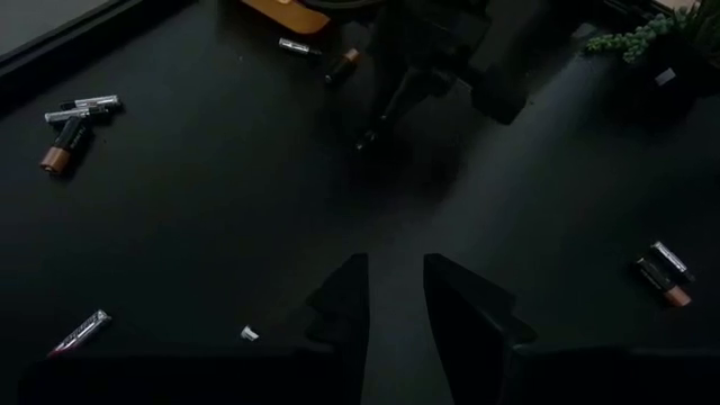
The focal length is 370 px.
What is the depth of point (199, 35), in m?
0.369
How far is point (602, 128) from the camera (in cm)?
41.0
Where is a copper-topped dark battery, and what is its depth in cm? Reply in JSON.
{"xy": [73, 134], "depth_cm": 28.8}
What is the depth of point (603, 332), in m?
0.302
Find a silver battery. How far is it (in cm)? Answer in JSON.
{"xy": [101, 318], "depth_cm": 23.8}
